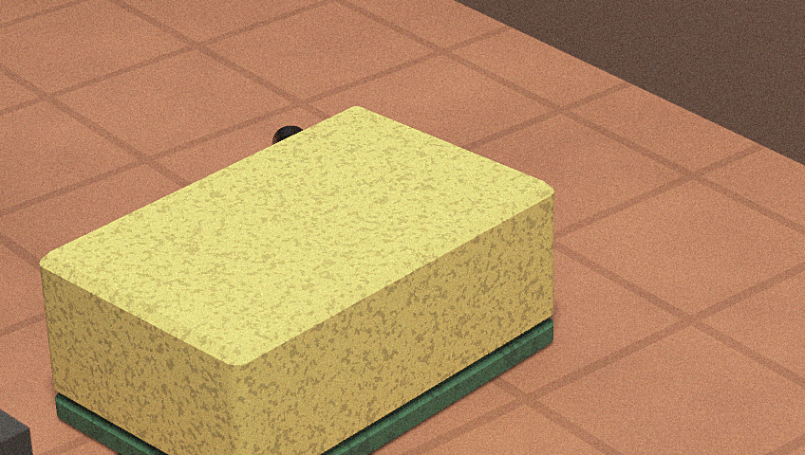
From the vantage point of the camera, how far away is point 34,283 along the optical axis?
1.857 feet

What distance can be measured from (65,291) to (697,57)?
46.6 cm

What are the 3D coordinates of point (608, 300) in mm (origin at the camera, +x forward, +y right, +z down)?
(553, 47, 17)

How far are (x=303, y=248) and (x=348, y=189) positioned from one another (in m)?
0.027

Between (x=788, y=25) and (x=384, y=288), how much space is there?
420 millimetres

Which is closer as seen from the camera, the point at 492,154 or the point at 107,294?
the point at 107,294

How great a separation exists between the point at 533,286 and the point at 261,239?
0.207 ft

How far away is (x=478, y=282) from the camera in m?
0.508

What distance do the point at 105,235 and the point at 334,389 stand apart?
60mm

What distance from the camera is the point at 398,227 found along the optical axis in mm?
502

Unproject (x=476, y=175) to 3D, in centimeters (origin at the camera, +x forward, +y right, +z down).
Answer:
(52.1, 1.6, -1.1)

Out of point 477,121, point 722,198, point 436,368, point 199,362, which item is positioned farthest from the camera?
point 477,121

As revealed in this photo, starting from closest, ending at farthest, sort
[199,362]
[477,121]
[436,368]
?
[199,362] → [436,368] → [477,121]

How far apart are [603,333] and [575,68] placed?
0.452 ft

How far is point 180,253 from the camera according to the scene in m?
0.495

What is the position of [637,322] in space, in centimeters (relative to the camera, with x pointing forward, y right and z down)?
(54.4, 5.3, 2.2)

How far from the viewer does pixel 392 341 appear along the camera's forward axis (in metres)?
0.493

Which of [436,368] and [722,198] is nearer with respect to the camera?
[436,368]

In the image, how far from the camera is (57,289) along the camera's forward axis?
1.623ft

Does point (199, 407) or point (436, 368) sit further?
point (436, 368)

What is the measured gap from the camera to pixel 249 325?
0.469m

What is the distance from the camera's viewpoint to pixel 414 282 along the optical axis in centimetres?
49.1

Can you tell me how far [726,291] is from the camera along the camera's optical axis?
1.819 ft
